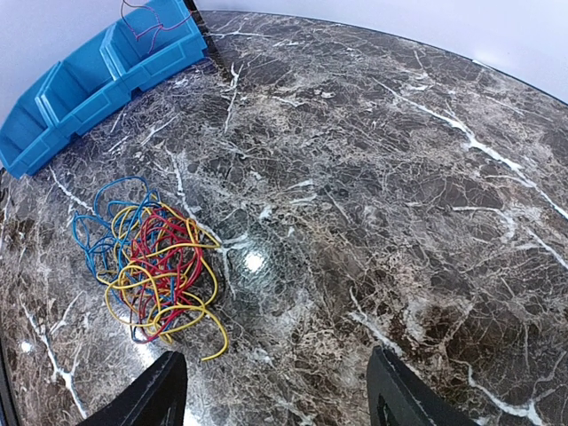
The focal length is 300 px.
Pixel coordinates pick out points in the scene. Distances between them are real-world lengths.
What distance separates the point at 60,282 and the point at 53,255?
55 mm

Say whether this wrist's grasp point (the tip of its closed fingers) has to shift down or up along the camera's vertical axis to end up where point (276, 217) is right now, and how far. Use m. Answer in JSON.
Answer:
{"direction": "up", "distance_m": 0.048}

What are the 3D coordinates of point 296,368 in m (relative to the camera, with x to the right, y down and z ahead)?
(0.014, 0.106, 0.189)

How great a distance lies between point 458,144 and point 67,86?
0.689m

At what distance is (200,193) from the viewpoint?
302 mm

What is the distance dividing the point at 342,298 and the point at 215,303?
100 millimetres

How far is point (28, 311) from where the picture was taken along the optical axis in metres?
0.291

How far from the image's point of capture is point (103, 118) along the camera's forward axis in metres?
0.474

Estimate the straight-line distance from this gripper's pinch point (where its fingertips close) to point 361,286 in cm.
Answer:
13.0

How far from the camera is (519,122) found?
9.22 inches

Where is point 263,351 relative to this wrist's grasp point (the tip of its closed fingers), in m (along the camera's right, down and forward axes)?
(-0.009, 0.046, 0.109)

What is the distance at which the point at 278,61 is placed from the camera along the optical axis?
15.70 inches

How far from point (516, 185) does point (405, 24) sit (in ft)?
1.022

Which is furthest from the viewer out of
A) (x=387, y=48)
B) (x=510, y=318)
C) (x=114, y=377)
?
(x=387, y=48)

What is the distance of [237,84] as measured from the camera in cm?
39.5

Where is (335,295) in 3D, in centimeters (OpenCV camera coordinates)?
(4.3, 5.9, 21.0)

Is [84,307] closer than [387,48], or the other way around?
[84,307]

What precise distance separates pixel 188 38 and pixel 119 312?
417 mm

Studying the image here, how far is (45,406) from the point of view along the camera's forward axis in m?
0.215

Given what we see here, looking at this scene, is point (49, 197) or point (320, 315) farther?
point (49, 197)

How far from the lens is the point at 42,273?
0.318m

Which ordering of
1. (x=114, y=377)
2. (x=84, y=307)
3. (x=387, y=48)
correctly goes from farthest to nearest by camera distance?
(x=387, y=48)
(x=84, y=307)
(x=114, y=377)

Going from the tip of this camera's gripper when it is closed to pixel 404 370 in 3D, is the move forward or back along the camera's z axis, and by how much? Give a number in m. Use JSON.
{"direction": "back", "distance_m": 0.018}

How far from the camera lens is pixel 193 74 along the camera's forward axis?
457 millimetres

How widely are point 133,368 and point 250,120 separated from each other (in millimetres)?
286

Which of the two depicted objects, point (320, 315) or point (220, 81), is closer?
point (320, 315)

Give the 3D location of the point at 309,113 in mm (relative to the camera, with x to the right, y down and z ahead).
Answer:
(37, -110, 319)
